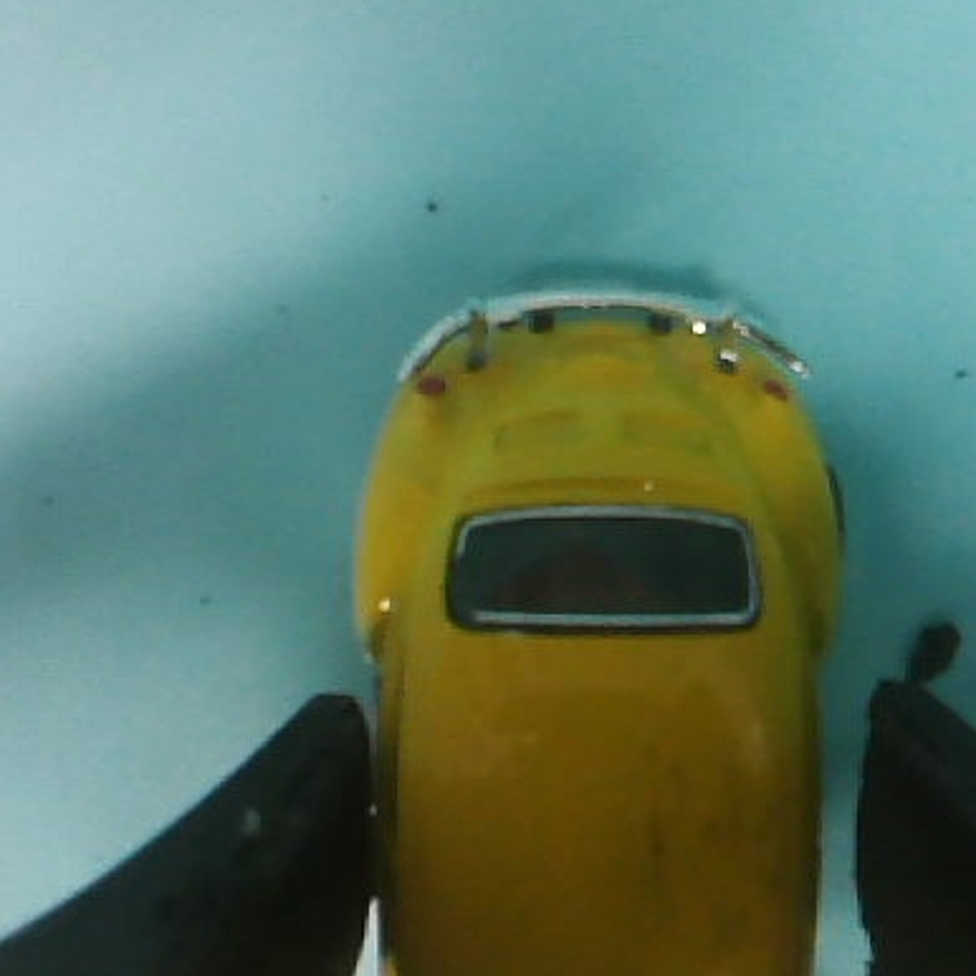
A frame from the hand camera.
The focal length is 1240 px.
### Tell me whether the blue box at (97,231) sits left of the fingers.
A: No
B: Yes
B

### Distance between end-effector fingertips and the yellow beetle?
21 mm

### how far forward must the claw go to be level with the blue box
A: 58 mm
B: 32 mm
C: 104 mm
B

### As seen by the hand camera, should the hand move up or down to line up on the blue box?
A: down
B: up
B

